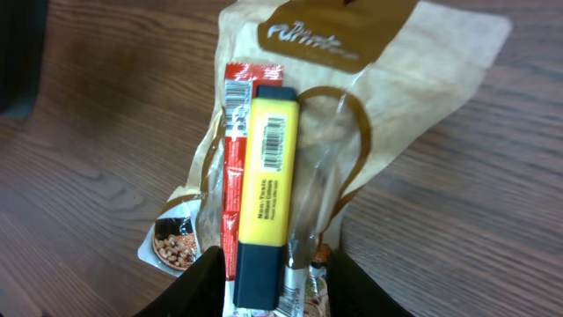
Q: Does the TCP fall short of the packet at <385, 61> after 3 centimetres along its heading?
[A] Yes
[B] No
A: [A] Yes
Q: sideways and vertical correction to aim the gripper at the packet at <385, 61>?
[A] right by 5.1 centimetres; up by 5.6 centimetres
[B] right by 5.1 centimetres; down by 5.6 centimetres
[C] left by 5.1 centimetres; up by 5.6 centimetres
[D] left by 5.1 centimetres; down by 5.6 centimetres
A: [A] right by 5.1 centimetres; up by 5.6 centimetres
